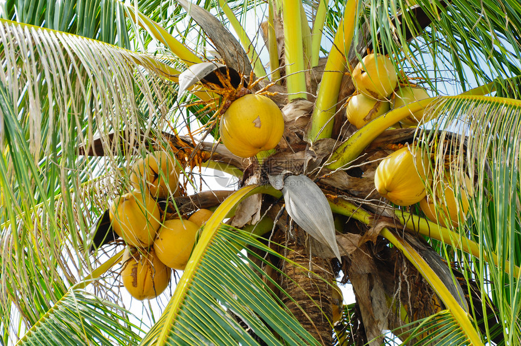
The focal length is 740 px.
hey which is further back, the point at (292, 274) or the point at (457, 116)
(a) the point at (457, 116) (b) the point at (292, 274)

(b)

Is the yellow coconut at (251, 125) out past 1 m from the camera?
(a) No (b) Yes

(b)

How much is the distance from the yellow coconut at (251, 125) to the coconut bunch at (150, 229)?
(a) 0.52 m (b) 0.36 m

(a)

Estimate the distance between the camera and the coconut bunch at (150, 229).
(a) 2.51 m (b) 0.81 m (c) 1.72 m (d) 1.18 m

(a)

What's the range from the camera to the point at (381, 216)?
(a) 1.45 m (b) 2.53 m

(b)

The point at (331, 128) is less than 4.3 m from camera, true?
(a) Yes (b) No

(a)

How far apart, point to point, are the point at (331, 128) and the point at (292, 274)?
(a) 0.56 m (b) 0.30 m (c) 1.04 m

(a)

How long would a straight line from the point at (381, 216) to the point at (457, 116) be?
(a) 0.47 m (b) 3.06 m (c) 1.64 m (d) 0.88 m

(a)

